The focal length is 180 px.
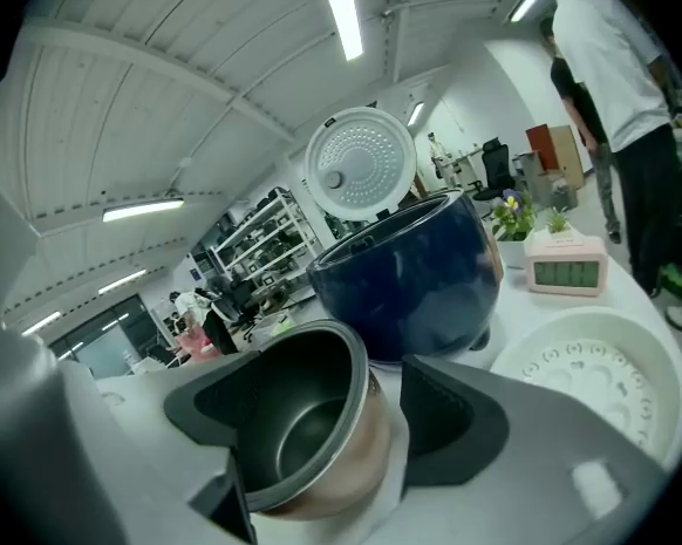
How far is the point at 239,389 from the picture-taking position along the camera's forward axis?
6.2 cm

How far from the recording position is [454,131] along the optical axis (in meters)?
2.908

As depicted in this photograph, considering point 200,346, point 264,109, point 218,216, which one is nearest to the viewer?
point 264,109

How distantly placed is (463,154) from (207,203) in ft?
18.145

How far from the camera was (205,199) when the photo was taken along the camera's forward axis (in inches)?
108.83

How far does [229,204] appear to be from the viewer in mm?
3304

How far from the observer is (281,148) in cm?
274.4

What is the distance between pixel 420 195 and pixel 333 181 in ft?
15.619

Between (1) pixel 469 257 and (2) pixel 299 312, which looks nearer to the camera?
(1) pixel 469 257

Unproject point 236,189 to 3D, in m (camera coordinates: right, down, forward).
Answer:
(-2.166, -1.737, 3.121)

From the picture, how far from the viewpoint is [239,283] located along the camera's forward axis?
3.241m

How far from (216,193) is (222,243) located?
109.3 centimetres

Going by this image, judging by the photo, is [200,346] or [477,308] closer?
[477,308]

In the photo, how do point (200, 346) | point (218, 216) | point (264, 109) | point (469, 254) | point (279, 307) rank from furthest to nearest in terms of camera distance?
point (218, 216)
point (279, 307)
point (200, 346)
point (264, 109)
point (469, 254)

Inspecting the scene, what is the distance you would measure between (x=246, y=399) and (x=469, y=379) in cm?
9.4

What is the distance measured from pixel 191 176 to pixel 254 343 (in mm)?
2949

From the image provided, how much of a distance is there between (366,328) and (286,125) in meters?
3.424

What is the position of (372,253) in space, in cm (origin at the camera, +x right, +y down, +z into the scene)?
(3.0, -1.8, 16.9)

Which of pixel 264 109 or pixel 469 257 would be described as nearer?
pixel 469 257

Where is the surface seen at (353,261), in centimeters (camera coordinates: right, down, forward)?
(1.3, -1.1, 18.0)

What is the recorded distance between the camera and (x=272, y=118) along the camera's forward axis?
1.962 m

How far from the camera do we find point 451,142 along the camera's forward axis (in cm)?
316.0

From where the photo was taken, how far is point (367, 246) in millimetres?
170
